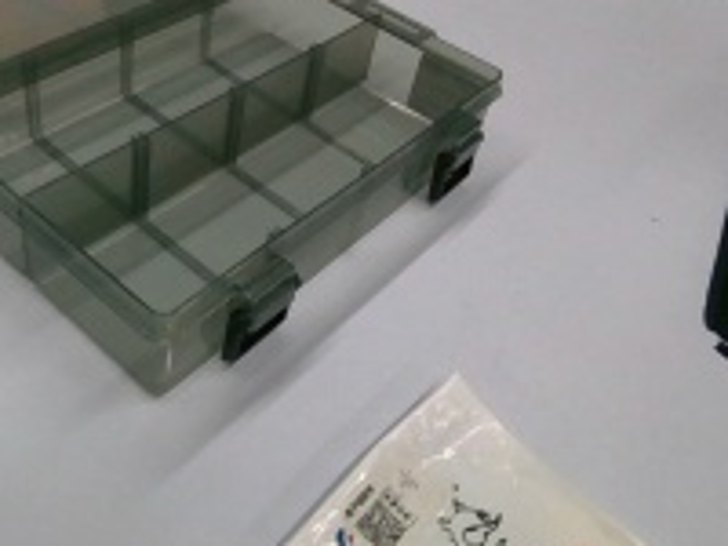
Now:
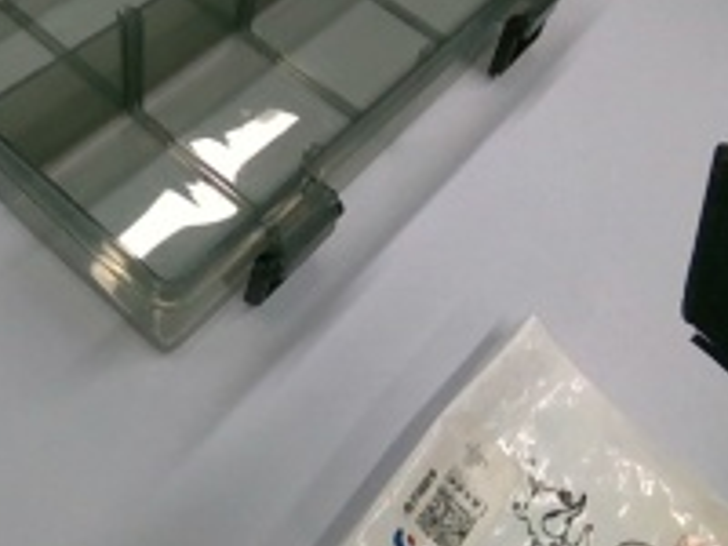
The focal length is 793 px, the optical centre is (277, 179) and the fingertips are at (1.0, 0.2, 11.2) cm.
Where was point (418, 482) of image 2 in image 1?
[357, 494]
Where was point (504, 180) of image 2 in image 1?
[437, 279]
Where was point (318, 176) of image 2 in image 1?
[281, 256]
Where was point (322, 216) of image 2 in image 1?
[283, 284]
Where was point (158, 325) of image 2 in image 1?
[151, 364]
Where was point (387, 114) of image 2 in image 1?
[334, 214]
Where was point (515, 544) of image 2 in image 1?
out of view
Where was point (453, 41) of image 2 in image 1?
[384, 165]
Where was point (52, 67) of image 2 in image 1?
[79, 173]
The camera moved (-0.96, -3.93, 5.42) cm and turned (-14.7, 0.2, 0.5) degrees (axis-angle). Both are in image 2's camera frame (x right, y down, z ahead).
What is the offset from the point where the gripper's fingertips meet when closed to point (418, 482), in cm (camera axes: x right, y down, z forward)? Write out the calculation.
Same point in image 1: (357, 494)
Lens distortion: small
Corrected for the turn = (357, 494) rotated by (14.7, -0.2, -0.5) degrees = (351, 275)
Disparity in y = 275 − 482 = -207 px
Pixels from centre = 275 − 179 = 96 px
Depth = (focal length × move down − pixels from centre × move ahead) ÷ disparity = (793 × (-3.93) − 96 × 5.42) ÷ (-207) = (-3116.49 − 520.32) ÷ (-207) = -3636.81 ÷ (-207) = 17.6 cm
Right of the camera = (x − centre x) × depth ÷ focal length = (418 − 277) × 17.6 ÷ 793 = 3.1 cm
Down from the camera = (y − centre y) × depth ÷ focal length = (482 − 179) × 17.6 ÷ 793 = 6.7 cm
Offset = (right, down, depth) − fingertips = (3.1, 6.7, 17.6) − (1.0, 0.2, 11.2) = (2.1, 6.5, 6.4) cm
Between the fingers? no
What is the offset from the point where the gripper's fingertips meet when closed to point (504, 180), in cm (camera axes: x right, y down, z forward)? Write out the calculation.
Same point in image 1: (437, 279)
Lens distortion: small
Corrected for the turn = (437, 279) rotated by (14.7, -0.2, -0.5) degrees = (434, 73)
Disparity in y = 73 − 180 = -107 px
Pixels from centre = 73 − 179 = -106 px
Depth = (focal length × move down − pixels from centre × move ahead) ÷ disparity = (793 × (-3.93) − (-106) × 5.42) ÷ (-107) = (-3116.49 − (-574.52)) ÷ (-107) = -2541.97 ÷ (-107) = 23.8 cm
Right of the camera = (x − centre x) × depth ÷ focal length = (504 − 277) × 23.8 ÷ 793 = 6.8 cm
Down from the camera = (y − centre y) × depth ÷ focal length = (180 − 179) × 23.8 ÷ 793 = 0.0 cm
Offset = (right, down, depth) − fingertips = (6.8, 0.0, 23.8) − (1.0, 0.2, 11.2) = (5.8, -0.2, 12.6) cm
Between the fingers? no
